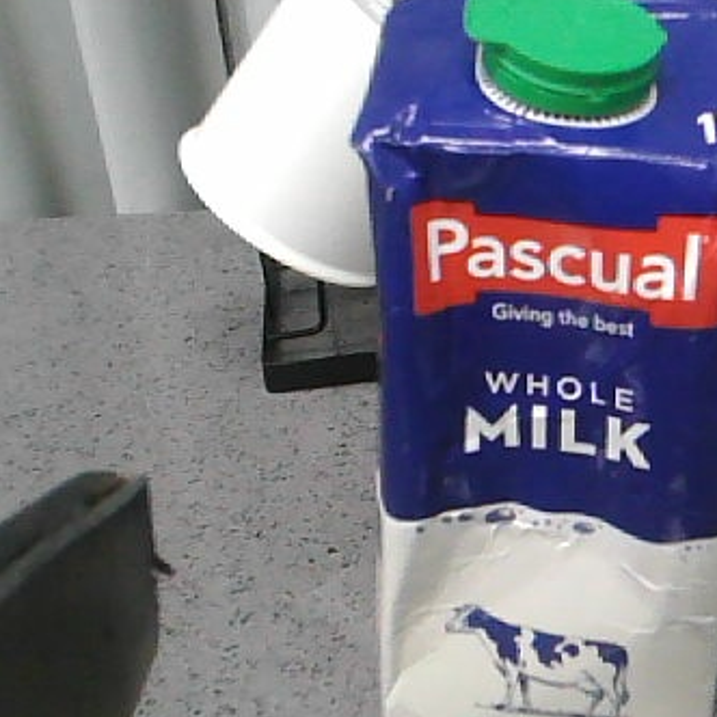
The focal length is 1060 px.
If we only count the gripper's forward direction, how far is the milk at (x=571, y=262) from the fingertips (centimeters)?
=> 7.4 centimeters.
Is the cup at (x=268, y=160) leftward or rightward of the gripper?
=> The answer is left.
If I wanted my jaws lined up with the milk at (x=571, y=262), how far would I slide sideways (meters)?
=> Looks like 0.011 meters right.
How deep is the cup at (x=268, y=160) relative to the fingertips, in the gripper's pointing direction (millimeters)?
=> Around 258 millimeters forward.
